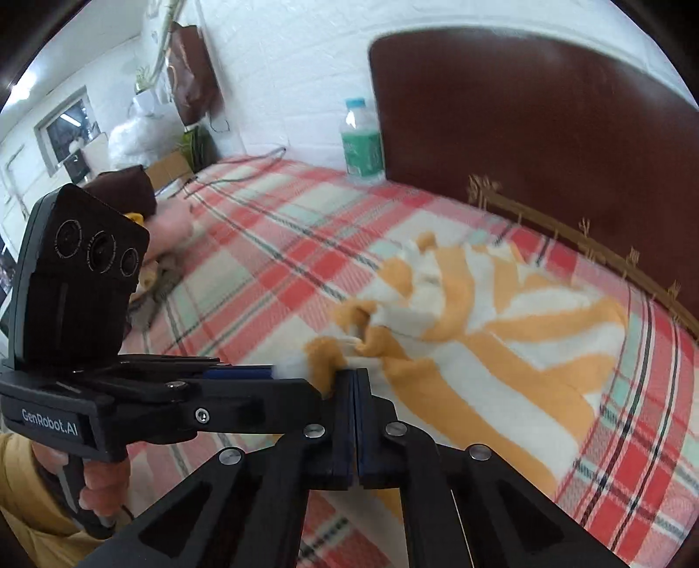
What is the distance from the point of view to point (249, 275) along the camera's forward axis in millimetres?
311

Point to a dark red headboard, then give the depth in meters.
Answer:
(546, 130), 0.189 meters

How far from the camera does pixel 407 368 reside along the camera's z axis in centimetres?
15.4

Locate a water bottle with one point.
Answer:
(361, 139)

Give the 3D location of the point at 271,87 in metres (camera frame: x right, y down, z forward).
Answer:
(-0.191, -0.539, 0.498)

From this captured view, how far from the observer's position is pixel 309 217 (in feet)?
1.223

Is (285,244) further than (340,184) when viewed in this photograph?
No

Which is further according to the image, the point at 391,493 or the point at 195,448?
the point at 195,448

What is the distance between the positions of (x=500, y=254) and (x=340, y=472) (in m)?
0.222

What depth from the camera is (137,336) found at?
0.936 feet

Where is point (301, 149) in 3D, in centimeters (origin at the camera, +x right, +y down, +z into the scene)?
(-11.7, -38.0, 58.7)

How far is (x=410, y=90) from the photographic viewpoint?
0.935ft

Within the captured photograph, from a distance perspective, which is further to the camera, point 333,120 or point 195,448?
point 333,120

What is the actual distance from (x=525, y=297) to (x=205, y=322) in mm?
310

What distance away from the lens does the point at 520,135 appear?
21.9 cm

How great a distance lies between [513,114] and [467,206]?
0.147m

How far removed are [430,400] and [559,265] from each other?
21.8 cm

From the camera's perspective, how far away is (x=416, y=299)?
18.4 centimetres

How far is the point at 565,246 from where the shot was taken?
242 millimetres
